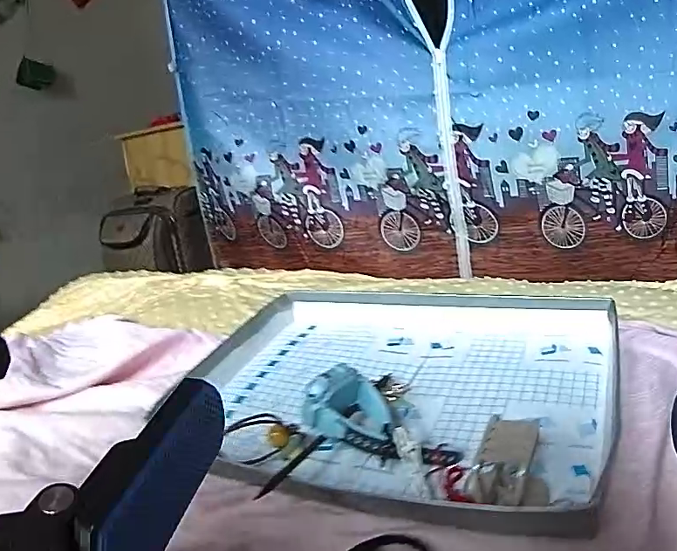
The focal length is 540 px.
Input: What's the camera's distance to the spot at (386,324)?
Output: Estimated at 54.2cm.
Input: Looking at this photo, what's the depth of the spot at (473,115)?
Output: Approximately 102.2cm.
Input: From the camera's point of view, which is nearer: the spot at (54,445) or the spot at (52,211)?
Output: That's the spot at (54,445).
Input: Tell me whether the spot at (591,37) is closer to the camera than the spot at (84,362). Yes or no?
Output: no
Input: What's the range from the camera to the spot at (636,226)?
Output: About 95.1cm.
